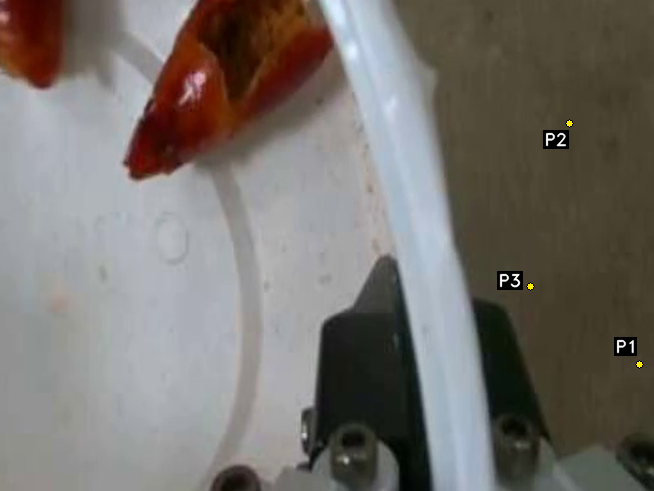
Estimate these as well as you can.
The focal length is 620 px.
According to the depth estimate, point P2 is 679 mm from the camera.
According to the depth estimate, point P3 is 736 mm from the camera.
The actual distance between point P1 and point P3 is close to 146 mm.
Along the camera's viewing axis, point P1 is 716 mm out.
